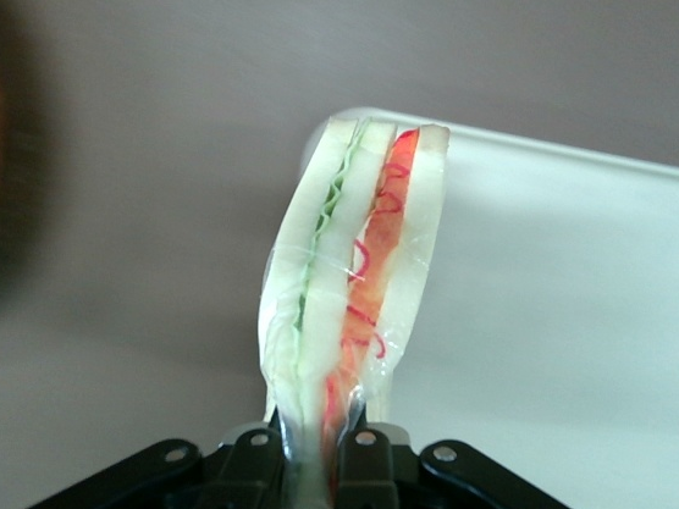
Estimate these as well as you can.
- When you look at this picture and think about how far things are from the camera, which would you say is nearer, the sandwich @ (353, 270) or the spot at pixel (175, 175)?
= sandwich @ (353, 270)
- So how far is the sandwich @ (353, 270) from the spot at pixel (231, 313)? In cm, please. Digits only.
= 16.8
- Estimate the camera's range to the spot at pixel (461, 425). In cm, please. Digits only.
= 30.2
- Please tell me the depth of the spot at pixel (385, 248) as seen from the camera. In cm, please. Digits only.
= 15.0
- Report the depth value at the spot at pixel (180, 277). In cm, please. Digits only.
= 29.0
- Say the depth of the spot at pixel (495, 374). In cm, please. Digits only.
= 29.0
- Depth to the spot at pixel (141, 106), please. In cm, please. Digits only.
= 26.4
- Compute the depth of the spot at pixel (231, 313) in camera coordinates. In cm, please. Digits only.
= 29.4
